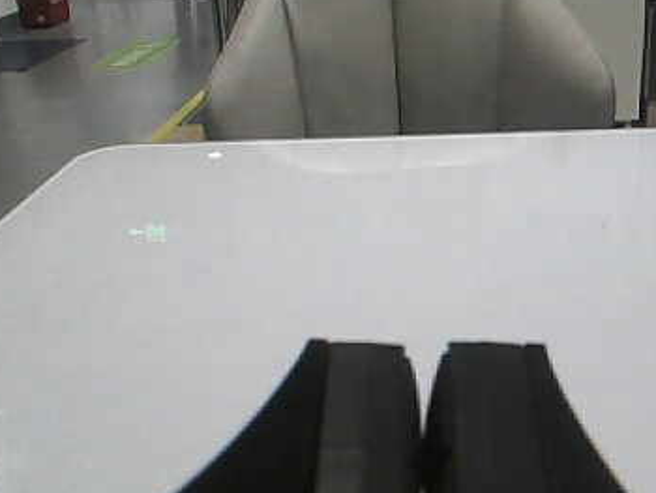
Taking depth into account, pixel (531,89) and pixel (351,81) are 22.6 cm apart.
The camera sees pixel (447,315) at a depth of 55.9 cm.
The distance between the lens and pixel (238,25) is 113.9 cm.
